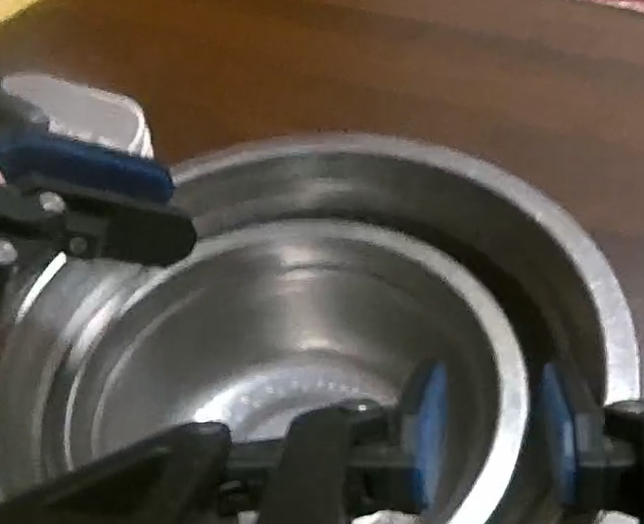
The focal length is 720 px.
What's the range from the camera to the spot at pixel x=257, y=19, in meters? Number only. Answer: 0.450
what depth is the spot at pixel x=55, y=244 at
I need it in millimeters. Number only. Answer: 171
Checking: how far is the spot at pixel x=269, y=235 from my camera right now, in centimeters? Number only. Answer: 20.6
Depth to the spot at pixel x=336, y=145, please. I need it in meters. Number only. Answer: 0.199
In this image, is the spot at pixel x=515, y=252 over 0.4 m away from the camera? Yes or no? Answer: No.
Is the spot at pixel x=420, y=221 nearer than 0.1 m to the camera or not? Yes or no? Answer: No.
